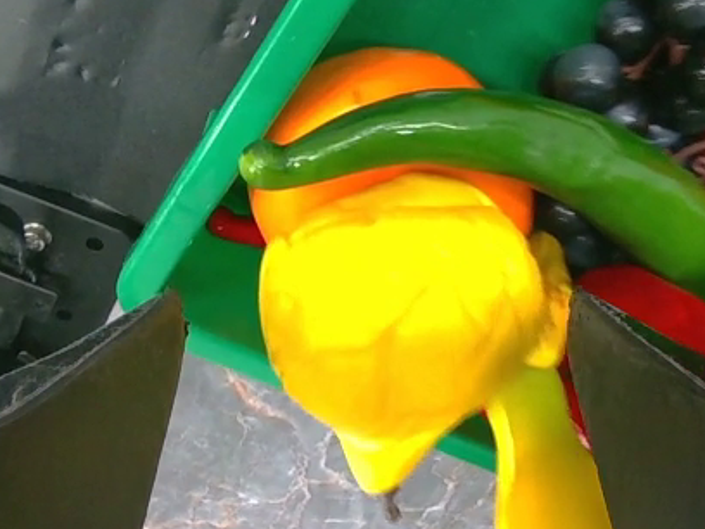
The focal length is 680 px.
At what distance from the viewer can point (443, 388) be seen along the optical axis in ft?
0.470

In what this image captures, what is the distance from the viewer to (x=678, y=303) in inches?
6.18

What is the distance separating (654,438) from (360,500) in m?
0.295

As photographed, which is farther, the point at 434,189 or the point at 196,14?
the point at 196,14

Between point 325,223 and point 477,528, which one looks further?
point 477,528

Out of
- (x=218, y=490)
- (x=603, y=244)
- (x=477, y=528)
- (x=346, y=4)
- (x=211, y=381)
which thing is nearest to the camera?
(x=346, y=4)

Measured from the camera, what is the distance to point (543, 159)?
153 mm

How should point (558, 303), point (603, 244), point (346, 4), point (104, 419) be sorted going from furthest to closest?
point (603, 244) > point (558, 303) > point (346, 4) > point (104, 419)

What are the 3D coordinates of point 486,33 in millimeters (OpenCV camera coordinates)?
(41, -71, 202)

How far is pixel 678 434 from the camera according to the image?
9.4cm

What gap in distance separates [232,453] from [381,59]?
23.9 cm

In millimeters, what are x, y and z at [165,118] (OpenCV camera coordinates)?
(-61, -48, 222)

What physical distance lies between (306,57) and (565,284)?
0.088 meters

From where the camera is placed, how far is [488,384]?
14.9 centimetres

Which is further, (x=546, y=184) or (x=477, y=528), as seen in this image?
(x=477, y=528)

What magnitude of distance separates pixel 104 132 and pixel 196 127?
0.031 meters

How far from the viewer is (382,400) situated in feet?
0.467

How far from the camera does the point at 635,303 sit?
0.540ft

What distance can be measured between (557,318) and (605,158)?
4.2 cm

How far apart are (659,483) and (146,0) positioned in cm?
18.2

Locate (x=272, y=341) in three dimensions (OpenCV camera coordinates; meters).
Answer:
(-0.017, 0.016, 0.148)

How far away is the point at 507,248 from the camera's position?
0.143 meters

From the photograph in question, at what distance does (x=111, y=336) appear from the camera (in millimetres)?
121
